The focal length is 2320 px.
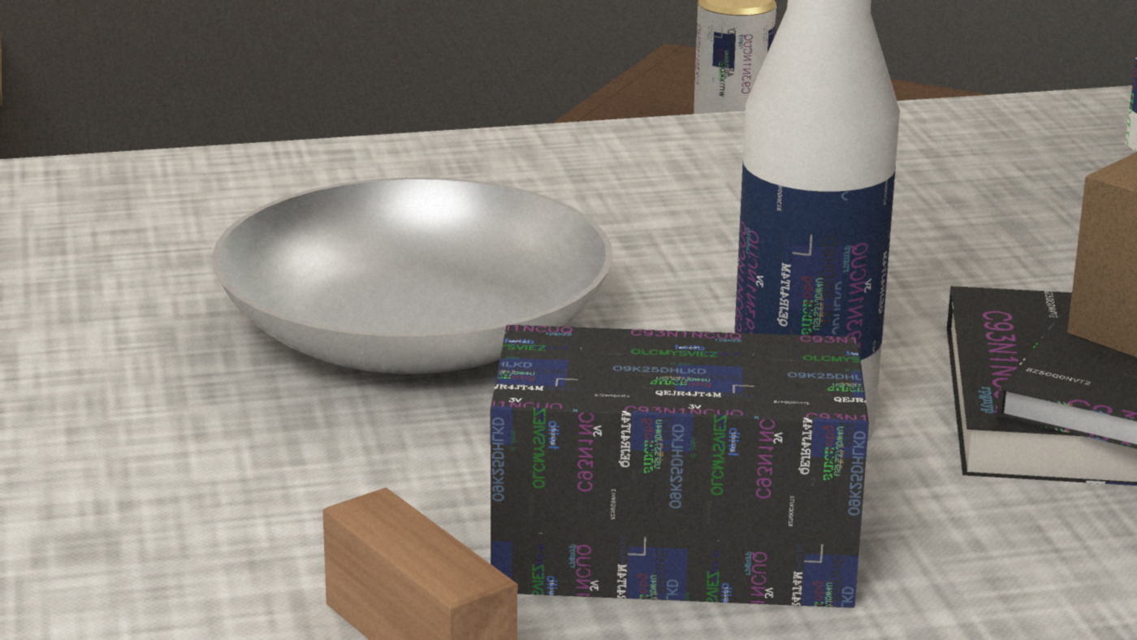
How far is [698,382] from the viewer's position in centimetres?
82.7

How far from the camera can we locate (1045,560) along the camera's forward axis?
0.87m

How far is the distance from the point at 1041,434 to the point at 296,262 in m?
0.35

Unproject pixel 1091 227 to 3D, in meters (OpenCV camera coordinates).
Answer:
(0.212, -0.038, 0.941)

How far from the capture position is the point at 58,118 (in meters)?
3.44

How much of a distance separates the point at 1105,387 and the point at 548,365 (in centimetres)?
23.5

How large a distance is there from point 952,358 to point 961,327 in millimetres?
24

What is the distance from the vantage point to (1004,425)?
91.9cm

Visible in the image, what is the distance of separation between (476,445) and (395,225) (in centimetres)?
18.5

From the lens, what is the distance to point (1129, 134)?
961mm

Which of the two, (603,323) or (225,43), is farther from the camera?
(225,43)

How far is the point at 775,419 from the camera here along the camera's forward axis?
804 mm

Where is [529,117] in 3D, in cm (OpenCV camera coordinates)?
(-5.9, -30.2, 346.5)

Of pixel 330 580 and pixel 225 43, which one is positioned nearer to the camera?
pixel 330 580

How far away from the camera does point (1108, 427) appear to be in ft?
2.97

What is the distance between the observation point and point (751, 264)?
919mm

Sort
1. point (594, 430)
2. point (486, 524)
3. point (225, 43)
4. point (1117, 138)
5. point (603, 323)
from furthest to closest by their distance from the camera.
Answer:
point (225, 43)
point (1117, 138)
point (603, 323)
point (486, 524)
point (594, 430)
